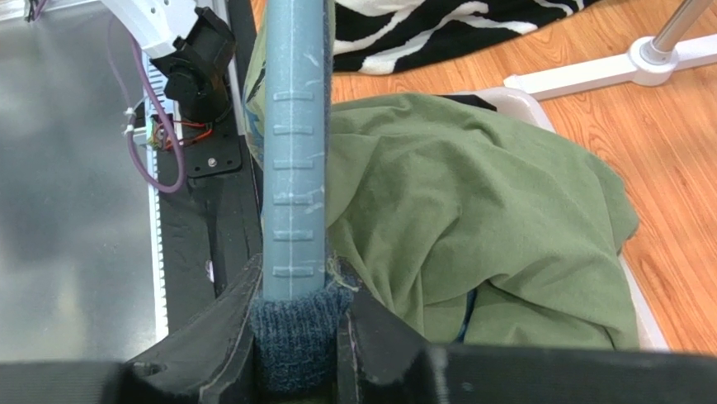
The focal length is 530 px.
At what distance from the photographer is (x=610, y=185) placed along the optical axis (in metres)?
0.48

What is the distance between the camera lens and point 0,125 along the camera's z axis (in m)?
0.68

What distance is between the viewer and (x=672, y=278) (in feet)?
1.95

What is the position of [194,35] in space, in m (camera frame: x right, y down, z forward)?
(-0.174, -0.175, 0.546)

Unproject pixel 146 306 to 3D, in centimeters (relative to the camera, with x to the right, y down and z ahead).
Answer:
(-23.5, 11.5, 56.5)

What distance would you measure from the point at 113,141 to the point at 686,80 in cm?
73.3

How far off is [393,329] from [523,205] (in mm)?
312

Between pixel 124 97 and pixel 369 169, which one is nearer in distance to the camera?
pixel 369 169

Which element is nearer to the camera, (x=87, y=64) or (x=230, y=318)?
(x=230, y=318)

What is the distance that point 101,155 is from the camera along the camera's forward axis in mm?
654

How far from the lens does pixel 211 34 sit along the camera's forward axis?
1.840ft

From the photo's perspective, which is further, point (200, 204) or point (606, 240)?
point (200, 204)

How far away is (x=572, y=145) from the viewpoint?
484 millimetres

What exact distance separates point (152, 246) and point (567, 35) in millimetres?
604

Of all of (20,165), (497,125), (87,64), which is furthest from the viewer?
(87,64)

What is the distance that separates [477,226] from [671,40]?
1.462 ft

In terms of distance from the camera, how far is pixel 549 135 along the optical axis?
0.49 metres

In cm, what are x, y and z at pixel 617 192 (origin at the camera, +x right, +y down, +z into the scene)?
(21.9, -0.8, 48.0)

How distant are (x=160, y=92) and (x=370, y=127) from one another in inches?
14.36

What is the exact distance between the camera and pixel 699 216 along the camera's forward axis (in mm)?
626

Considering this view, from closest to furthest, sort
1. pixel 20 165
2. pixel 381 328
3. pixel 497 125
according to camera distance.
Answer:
pixel 381 328 < pixel 497 125 < pixel 20 165

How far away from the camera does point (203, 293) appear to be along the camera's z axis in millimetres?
570

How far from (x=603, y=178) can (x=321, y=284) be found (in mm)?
433
